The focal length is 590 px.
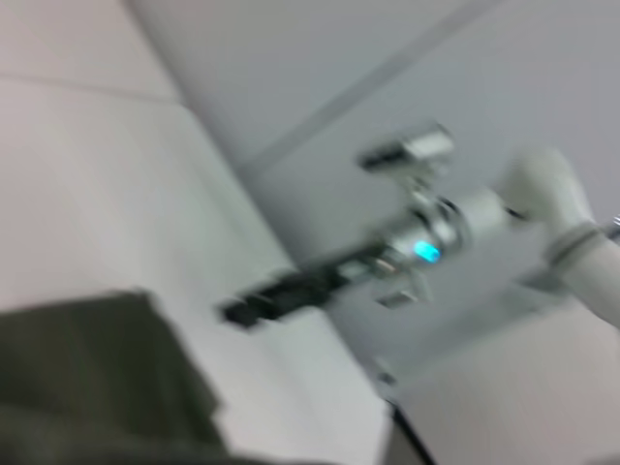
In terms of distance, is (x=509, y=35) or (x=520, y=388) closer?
(x=509, y=35)

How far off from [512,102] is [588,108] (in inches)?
3.76

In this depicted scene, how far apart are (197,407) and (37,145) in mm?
277

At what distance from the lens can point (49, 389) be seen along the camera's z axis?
0.38 m

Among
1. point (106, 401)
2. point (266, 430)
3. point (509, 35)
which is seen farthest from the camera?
point (509, 35)

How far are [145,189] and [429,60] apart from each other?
426 mm

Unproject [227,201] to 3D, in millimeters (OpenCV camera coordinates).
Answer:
(-110, -51, 855)

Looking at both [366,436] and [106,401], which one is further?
[366,436]

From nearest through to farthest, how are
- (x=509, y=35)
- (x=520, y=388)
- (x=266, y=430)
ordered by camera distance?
(x=266, y=430), (x=509, y=35), (x=520, y=388)

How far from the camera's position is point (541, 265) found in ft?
2.79

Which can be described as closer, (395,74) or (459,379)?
(395,74)

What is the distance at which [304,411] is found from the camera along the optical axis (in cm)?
68.7

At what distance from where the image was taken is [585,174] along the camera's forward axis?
807 mm

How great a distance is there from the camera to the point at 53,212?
1.661 ft

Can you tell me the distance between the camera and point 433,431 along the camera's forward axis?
2.75 meters

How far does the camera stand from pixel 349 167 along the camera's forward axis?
0.87 metres

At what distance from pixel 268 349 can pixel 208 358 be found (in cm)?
13.2

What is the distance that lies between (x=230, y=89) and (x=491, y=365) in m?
2.11

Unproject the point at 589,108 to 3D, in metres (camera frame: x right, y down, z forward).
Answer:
(0.377, -0.170, 0.787)

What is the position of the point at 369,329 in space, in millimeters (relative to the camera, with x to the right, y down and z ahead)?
(104, 147, 928)

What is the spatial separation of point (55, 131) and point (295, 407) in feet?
1.28

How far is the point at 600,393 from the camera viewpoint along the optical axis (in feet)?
8.33

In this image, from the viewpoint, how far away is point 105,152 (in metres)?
0.64
